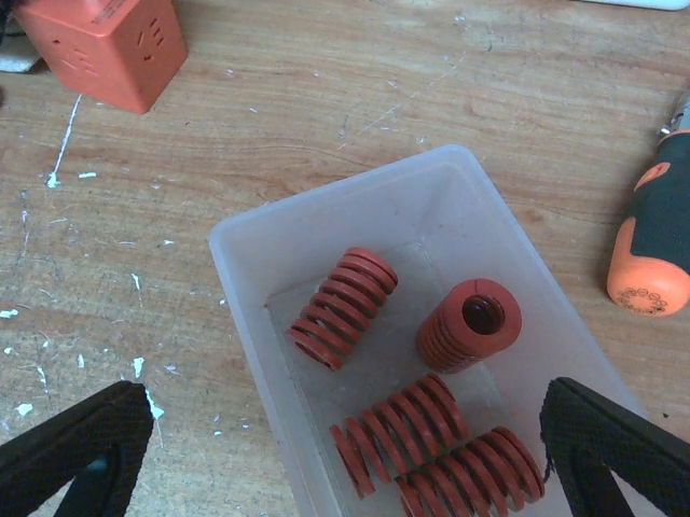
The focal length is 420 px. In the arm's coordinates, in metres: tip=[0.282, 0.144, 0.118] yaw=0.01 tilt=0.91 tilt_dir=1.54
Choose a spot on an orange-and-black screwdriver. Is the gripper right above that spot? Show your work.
Orange-and-black screwdriver: pixel (648, 282)
Going straight down, the gripper lands at: (336, 423)
Offset right in the picture ≈ 0.144 m
Offset up in the picture ≈ 0.062 m
Picture right, in the arm's axes = (cos(yaw), sin(yaw)) = (cos(0.01), sin(0.01)) = (1.000, 0.010)
Picture up, in the arm's axes = (-sin(yaw), cos(yaw)) = (-0.010, 1.000)
Move = offset right × picture right + offset up × picture up = 0.144 × (1.000, 0.010) + 0.062 × (-0.010, 1.000) = (0.143, 0.063) m
Goal = tip + move = (0.282, 0.144) + (0.143, 0.063) = (0.425, 0.207) m
Length of the move = √(0.143² + 0.063²) = 0.156 m
Lined up (within 0.02 m)? 0.156 ≥ 0.02, so no
